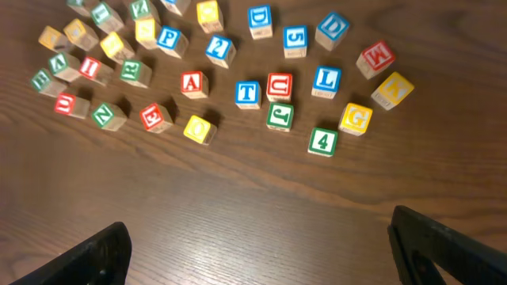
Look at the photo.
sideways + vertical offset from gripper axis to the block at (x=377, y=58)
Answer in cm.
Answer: Right by 15.3 cm / up by 3.4 cm
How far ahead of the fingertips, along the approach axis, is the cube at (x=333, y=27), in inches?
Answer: About 11.2 in
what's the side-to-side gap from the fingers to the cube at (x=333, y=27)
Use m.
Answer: Right by 0.104 m
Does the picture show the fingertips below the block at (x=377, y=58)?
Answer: Yes
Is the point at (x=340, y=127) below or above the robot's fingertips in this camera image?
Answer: Above
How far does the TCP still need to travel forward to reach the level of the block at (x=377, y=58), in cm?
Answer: About 25.6 cm
